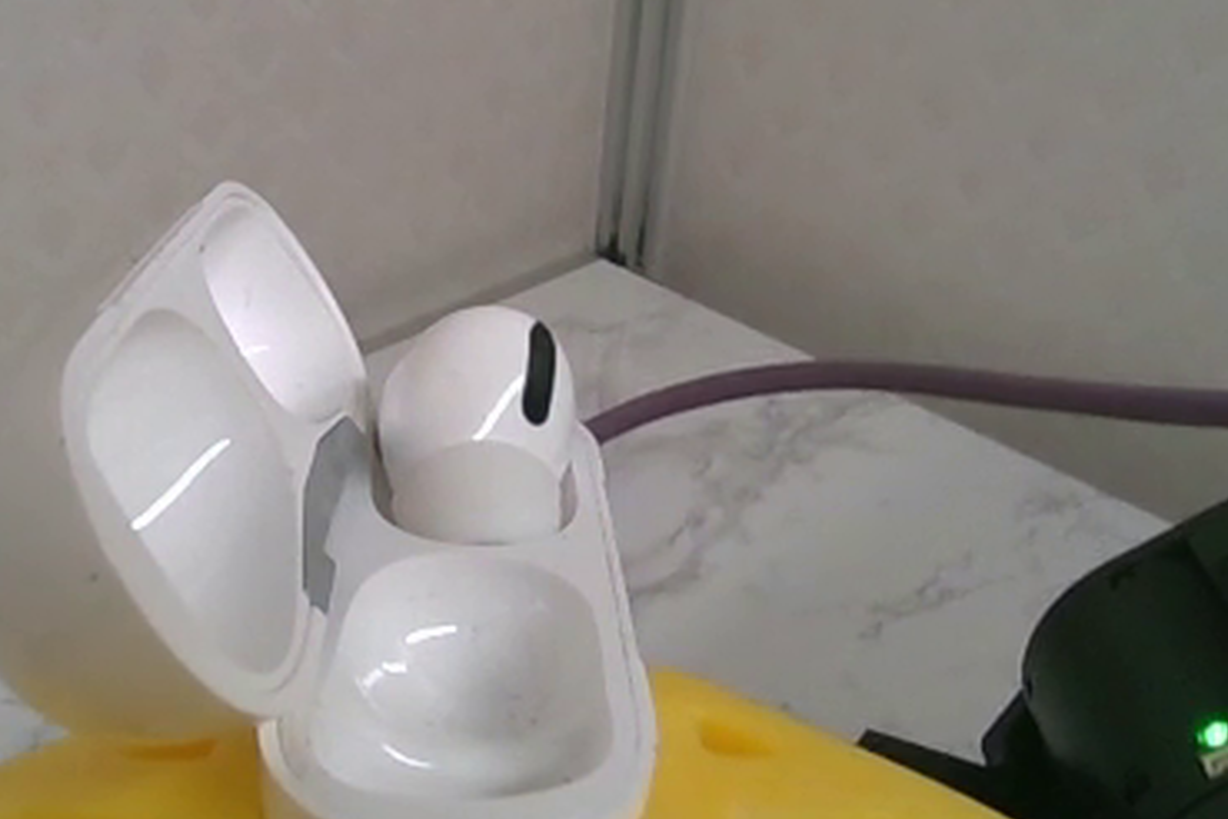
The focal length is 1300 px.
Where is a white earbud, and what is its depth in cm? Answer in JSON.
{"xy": [477, 417], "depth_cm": 8.9}
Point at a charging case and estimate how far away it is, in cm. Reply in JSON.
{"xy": [181, 560], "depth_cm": 6.8}
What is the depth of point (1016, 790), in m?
0.235
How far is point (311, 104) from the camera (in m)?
0.740
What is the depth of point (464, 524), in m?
0.086
